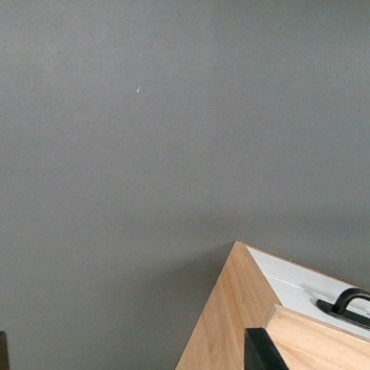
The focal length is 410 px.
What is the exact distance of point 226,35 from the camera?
1.797ft

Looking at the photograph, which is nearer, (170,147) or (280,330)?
(280,330)

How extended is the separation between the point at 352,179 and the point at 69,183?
0.401 m

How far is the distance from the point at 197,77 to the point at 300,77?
0.452 ft

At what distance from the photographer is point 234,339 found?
1.491 feet

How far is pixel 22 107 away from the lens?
54.6cm

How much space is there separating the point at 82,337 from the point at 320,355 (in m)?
0.368

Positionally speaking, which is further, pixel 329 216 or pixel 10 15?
pixel 329 216

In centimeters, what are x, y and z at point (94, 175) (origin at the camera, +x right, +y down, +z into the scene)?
(-12.8, -1.3, 56.9)

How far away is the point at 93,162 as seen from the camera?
566mm

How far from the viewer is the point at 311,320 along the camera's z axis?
39.5 cm

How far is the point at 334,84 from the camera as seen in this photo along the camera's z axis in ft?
1.865

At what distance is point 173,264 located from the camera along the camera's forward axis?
600 mm

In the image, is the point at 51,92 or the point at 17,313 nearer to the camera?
the point at 51,92

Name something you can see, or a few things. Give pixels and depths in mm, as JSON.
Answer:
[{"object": "cabinet", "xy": [234, 366], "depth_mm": 426}]

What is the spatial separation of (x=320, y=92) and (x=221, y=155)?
0.156 metres

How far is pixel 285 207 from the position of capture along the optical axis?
0.595 meters

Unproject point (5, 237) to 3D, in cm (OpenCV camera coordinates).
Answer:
(-26.4, 7.7, 57.7)
